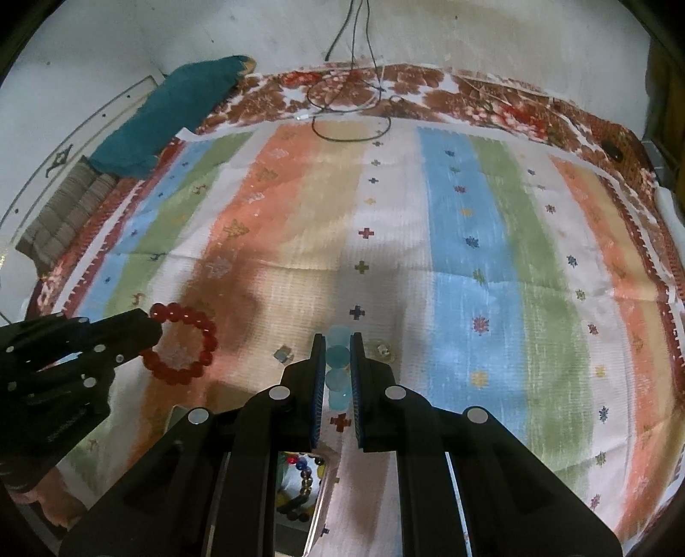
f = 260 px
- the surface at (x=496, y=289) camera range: 0.273 m.
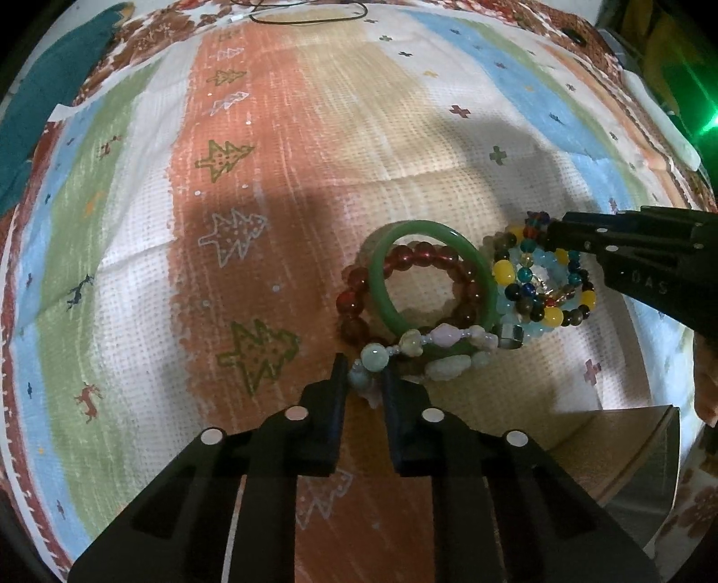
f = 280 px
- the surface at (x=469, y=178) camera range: 0.163 m.
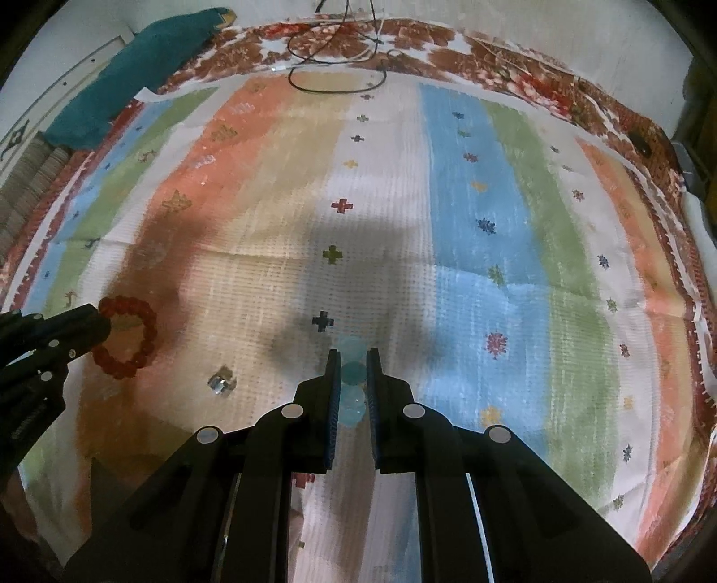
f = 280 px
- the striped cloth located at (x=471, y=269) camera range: 0.220 m.
